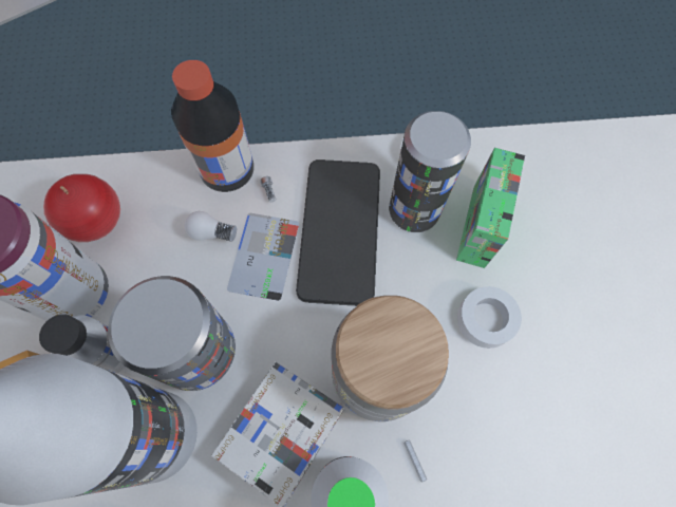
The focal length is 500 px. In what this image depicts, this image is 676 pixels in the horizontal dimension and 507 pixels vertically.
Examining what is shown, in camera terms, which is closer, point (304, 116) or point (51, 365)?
point (51, 365)

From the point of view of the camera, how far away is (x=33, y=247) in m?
0.37

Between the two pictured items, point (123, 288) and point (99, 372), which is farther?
point (123, 288)

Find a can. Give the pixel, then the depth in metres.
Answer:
(171, 334), 0.362 metres

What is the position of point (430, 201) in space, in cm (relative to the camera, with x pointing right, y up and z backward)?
(8.1, 4.6, -44.3)

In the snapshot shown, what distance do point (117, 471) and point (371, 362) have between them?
17.1 centimetres

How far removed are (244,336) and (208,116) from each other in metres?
0.20

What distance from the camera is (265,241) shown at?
1.663 feet

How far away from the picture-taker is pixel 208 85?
0.41 m

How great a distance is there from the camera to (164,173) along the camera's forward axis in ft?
1.76

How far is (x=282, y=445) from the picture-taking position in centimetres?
41.1

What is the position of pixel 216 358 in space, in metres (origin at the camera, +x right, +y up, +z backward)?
(-0.098, -0.085, -0.406)

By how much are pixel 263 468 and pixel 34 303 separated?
0.742 feet

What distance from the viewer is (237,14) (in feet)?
5.12

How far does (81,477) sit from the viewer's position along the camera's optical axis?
260mm

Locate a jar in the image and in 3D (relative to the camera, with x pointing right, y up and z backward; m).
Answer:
(389, 357), at (0.036, -0.073, -0.354)

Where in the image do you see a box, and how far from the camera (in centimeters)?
(491,208), 43.8 centimeters

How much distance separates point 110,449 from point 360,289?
0.26 metres

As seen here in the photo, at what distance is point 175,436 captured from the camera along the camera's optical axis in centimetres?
38.2

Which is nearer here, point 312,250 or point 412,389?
point 412,389
